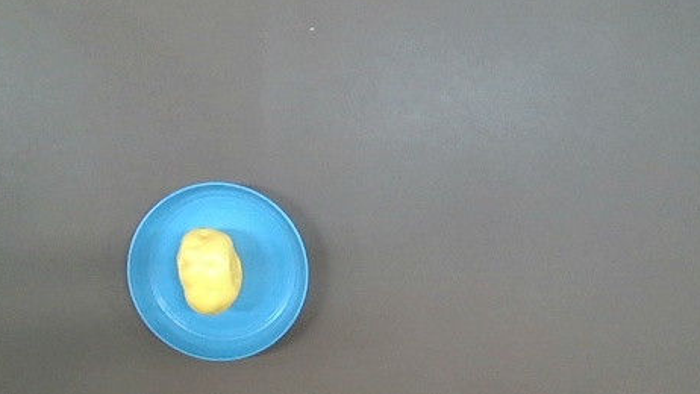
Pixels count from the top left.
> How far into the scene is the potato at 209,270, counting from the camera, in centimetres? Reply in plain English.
The potato at 209,270 appears at a camera distance of 60.6 centimetres.
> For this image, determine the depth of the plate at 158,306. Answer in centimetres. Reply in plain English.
Relative to the camera, the plate at 158,306 sits at a depth of 65.7 centimetres.
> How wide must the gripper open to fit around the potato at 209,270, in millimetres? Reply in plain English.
The potato at 209,270 measures 67 millimetres across.
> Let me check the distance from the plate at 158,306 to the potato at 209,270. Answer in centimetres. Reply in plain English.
distance from the plate at 158,306 to the potato at 209,270 is roughly 9.8 centimetres
